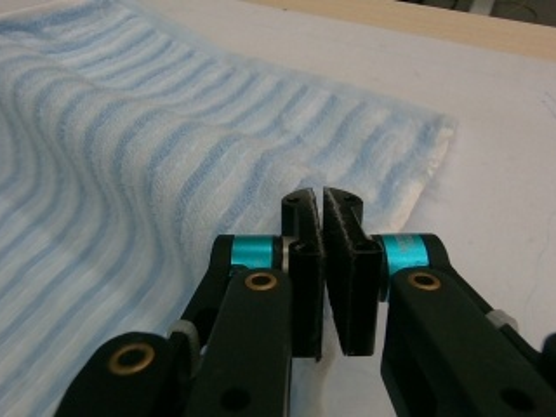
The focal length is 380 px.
In camera coordinates, the fabric located at (x=127, y=148) has a depth of 16.2 centimetres.
In camera coordinates, point (x=252, y=120) has a depth of 21.1 centimetres.
In camera coordinates, point (x=33, y=341) has a depth of 14.9 centimetres.
In camera coordinates, point (x=471, y=271) has a depth of 14.5 centimetres.
